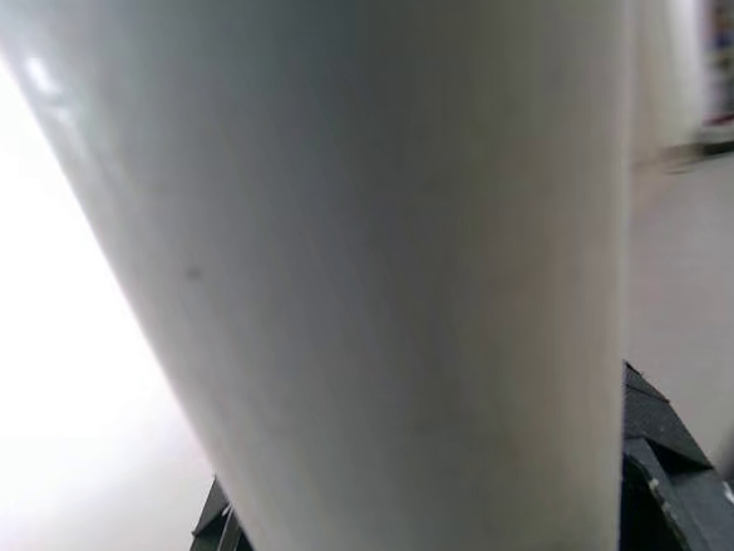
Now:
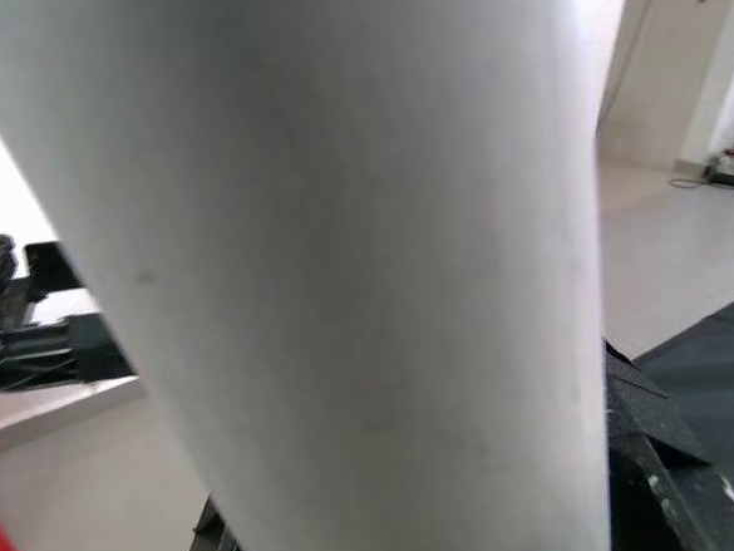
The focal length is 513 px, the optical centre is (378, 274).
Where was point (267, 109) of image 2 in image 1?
out of view
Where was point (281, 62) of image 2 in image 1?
out of view
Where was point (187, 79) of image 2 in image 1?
out of view
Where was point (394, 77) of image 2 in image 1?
out of view
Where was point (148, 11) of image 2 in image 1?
out of view
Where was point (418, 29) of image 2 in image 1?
out of view
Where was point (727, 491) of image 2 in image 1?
on the gripper
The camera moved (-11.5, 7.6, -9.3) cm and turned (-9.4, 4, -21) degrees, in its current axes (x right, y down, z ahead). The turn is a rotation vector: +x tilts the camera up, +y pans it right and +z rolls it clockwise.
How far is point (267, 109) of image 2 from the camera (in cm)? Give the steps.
Match in image 1: out of view, so can't triangulate
Depth by eye ≈ 4.5 cm
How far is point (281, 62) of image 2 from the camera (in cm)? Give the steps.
Match in image 1: out of view, so can't triangulate
Depth by eye ≈ 4.5 cm
